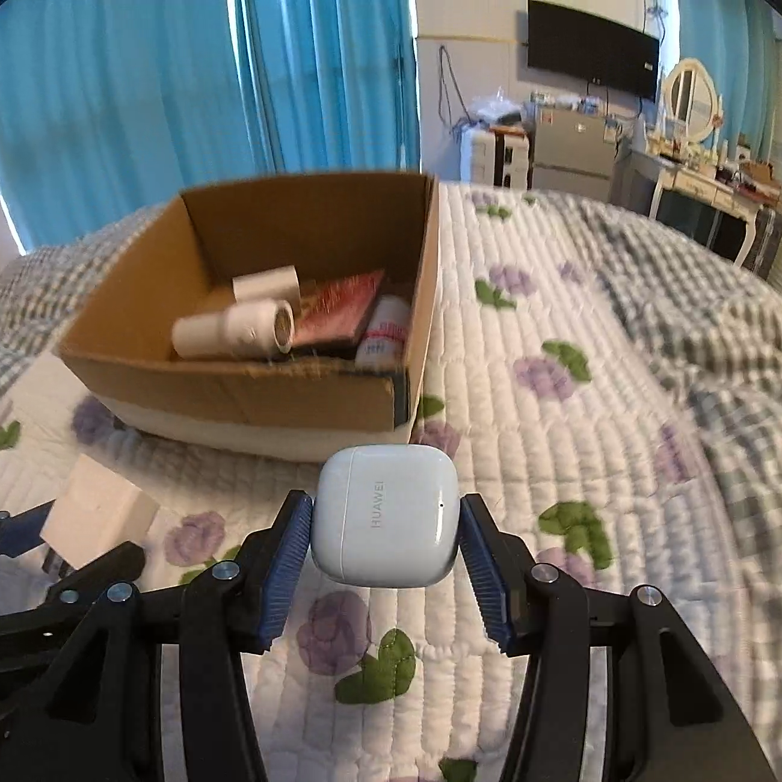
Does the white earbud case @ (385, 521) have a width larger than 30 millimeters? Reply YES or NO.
YES.
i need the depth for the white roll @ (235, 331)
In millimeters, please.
I'd say 240 millimeters.
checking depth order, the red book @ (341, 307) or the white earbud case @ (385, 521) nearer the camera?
The white earbud case.
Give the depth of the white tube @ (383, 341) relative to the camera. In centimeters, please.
It's roughly 23.6 centimeters from the lens.
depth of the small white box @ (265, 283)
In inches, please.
The small white box @ (265, 283) sits about 10.4 inches away.
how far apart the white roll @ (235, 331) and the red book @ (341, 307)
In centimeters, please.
~7.8 centimeters
